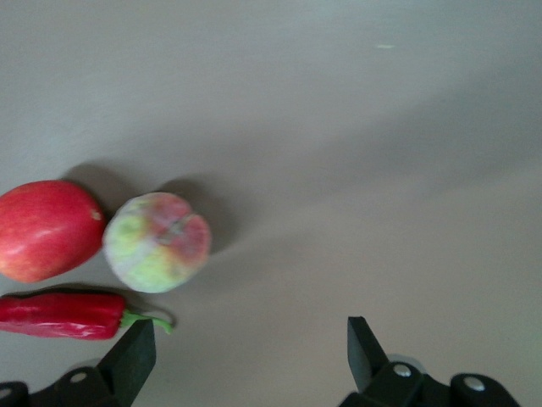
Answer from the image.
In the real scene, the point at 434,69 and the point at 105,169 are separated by 27 cm, point to point.
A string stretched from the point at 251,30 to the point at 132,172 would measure 15 cm.
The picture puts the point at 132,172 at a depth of 27 cm.
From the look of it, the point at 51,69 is 24 cm from the camera.
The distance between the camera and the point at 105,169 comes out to 27 cm.
